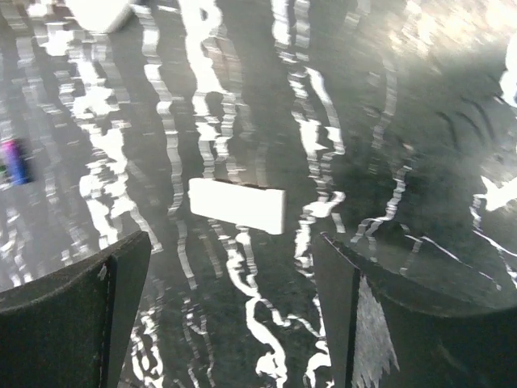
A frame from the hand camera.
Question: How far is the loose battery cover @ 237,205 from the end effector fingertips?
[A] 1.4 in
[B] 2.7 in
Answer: B

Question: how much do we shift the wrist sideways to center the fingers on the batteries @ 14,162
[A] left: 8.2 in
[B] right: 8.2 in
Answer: A

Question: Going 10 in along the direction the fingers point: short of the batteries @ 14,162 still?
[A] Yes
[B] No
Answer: B

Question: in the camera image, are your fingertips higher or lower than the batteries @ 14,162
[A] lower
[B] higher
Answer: A

